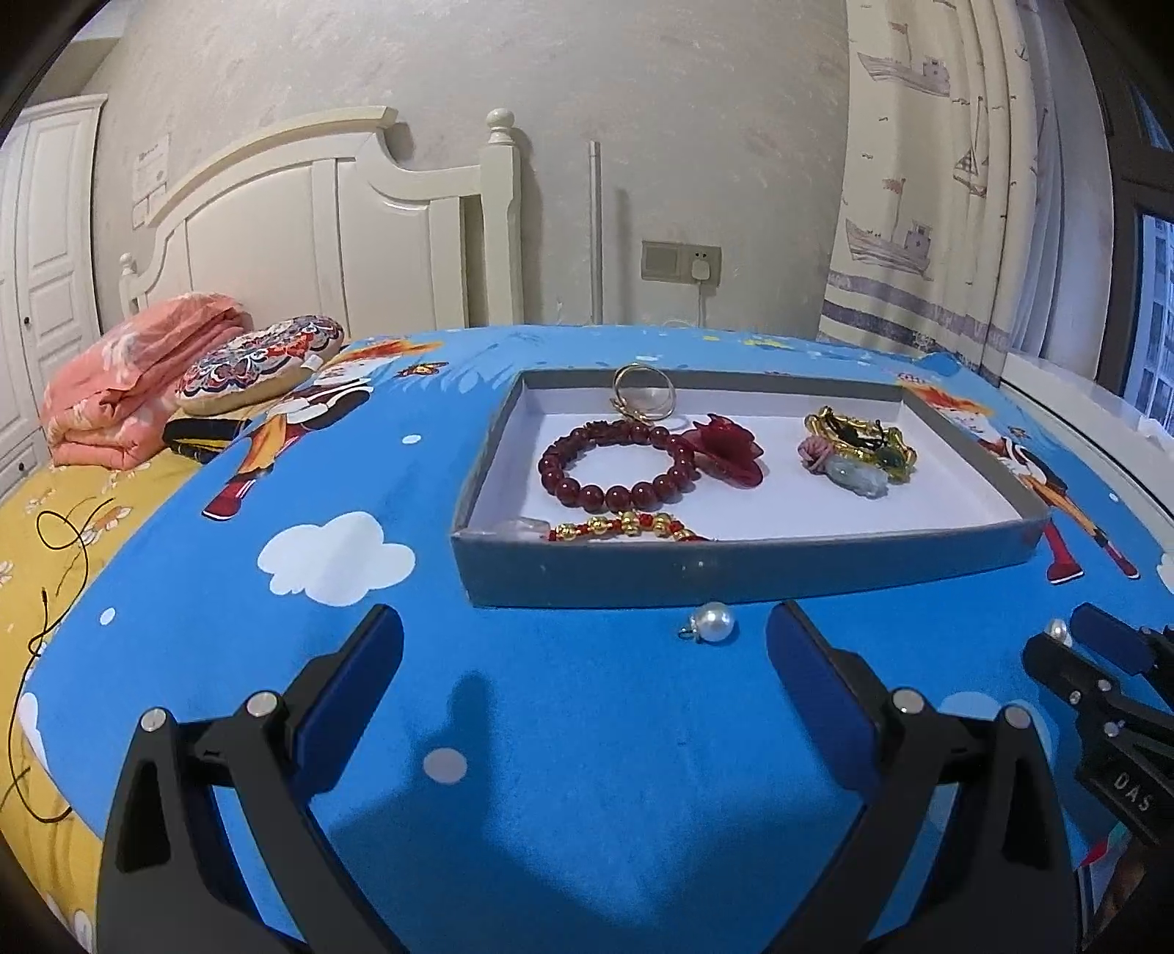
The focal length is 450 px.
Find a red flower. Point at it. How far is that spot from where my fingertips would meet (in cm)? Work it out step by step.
Where the fingertips would meet: at (584, 601), depth ≈ 13.1 cm
Red flower: at (723, 457), depth ≈ 22.1 cm
Ahead = object depth - fingertip depth = 22.1 - 13.1 = 9.0 cm
Right of the fingertips ≈ 7.0 cm
Down from the fingertips ≈ -4.8 cm
Straight-line distance = √(ahead² + right² + down²) = √(9.0² + 7.0² + (-4.8)²) = 12.4 cm
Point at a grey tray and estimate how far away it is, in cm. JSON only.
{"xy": [735, 569], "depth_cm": 14.5}
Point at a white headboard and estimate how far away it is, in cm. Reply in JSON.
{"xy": [307, 221], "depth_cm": 81.9}
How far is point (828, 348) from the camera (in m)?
0.486
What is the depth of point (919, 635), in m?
0.135
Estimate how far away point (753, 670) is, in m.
0.133
